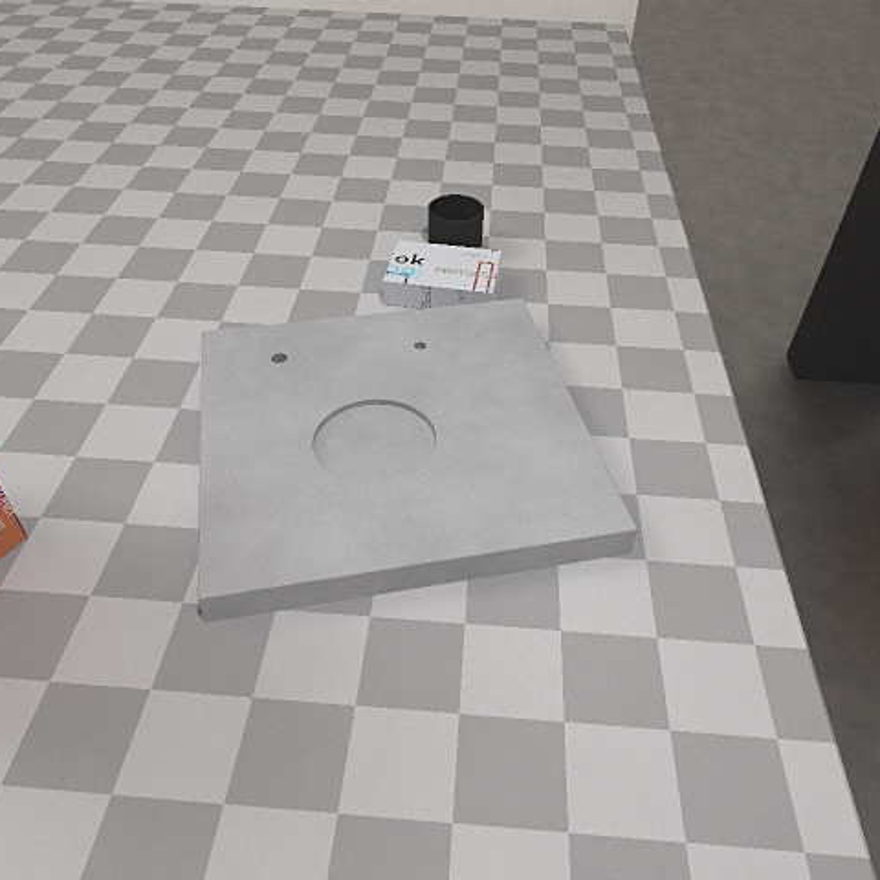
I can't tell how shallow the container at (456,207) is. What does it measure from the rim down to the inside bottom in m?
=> 0.022
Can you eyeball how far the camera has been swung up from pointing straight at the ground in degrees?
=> 46
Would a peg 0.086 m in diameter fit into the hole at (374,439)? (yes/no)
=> no
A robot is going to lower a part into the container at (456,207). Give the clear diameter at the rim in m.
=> 0.031
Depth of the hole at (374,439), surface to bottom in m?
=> 0.003
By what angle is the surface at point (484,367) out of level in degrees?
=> 0
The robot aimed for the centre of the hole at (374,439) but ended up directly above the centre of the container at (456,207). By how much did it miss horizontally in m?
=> 0.192
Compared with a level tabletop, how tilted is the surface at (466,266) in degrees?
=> 0
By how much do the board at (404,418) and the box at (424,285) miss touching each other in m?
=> 0.007
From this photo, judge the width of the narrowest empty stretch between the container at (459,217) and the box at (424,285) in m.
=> 0.008
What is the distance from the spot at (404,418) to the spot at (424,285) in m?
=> 0.105
